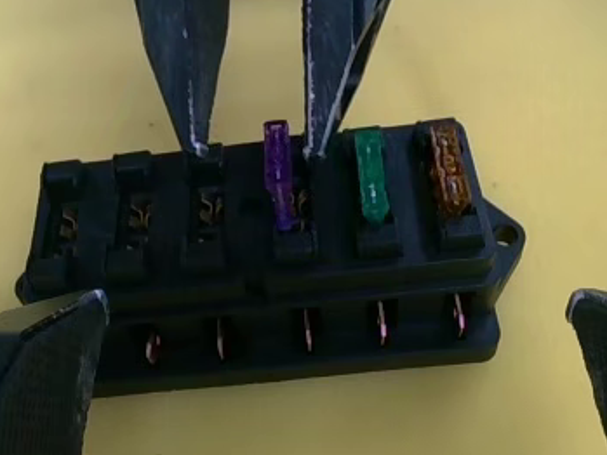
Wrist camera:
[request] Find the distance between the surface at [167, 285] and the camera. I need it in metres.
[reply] 0.133 m
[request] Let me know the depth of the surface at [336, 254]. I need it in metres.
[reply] 0.133 m
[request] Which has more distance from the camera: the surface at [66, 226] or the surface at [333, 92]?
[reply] The surface at [66, 226]
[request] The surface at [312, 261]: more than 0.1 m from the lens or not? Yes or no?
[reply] Yes
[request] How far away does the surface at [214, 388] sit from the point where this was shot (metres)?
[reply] 0.149 m
